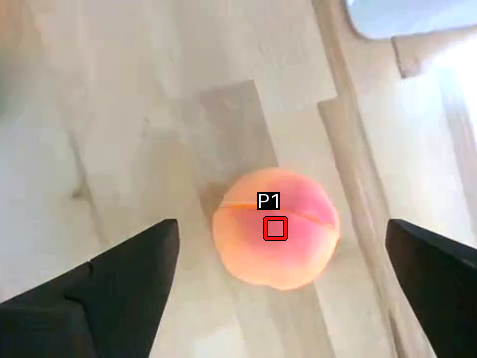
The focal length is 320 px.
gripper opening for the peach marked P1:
5 centimeters.
